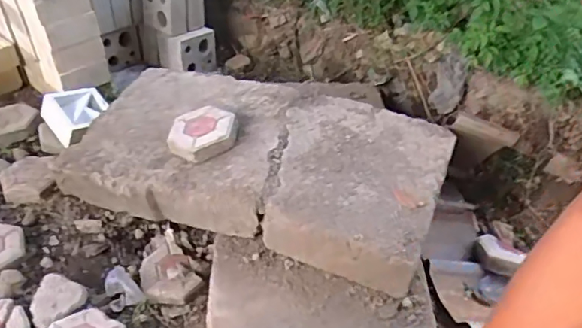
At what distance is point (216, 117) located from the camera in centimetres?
167.4

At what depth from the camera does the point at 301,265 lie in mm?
1513

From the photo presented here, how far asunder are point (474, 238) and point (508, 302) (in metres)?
1.46

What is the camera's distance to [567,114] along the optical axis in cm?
183.2

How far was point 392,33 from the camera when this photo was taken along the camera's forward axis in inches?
84.17

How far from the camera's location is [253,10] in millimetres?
2534

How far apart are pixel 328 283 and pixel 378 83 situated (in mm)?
996

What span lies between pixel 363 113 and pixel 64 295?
3.456ft

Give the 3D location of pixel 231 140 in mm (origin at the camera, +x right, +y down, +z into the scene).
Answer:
(-181, -72, 1648)

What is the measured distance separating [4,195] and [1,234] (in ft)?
0.63

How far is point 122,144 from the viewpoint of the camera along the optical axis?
5.696 feet

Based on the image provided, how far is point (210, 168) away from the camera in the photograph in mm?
1589

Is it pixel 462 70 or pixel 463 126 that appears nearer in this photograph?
pixel 463 126

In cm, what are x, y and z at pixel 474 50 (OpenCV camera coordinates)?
(60.6, -37.5, 179.7)

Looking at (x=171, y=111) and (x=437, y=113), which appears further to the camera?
(x=437, y=113)

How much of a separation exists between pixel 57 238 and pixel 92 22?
34.54 inches

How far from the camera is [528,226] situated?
1.77 meters

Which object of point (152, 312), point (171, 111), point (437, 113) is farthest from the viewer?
point (437, 113)

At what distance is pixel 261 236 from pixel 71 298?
0.54 meters

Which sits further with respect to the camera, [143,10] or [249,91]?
[143,10]

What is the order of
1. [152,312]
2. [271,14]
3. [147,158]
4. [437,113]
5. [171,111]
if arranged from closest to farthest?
[152,312]
[147,158]
[171,111]
[437,113]
[271,14]

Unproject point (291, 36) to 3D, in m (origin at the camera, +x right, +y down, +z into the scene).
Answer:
(0.002, -0.572, 2.436)

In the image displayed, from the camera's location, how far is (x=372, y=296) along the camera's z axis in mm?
1434
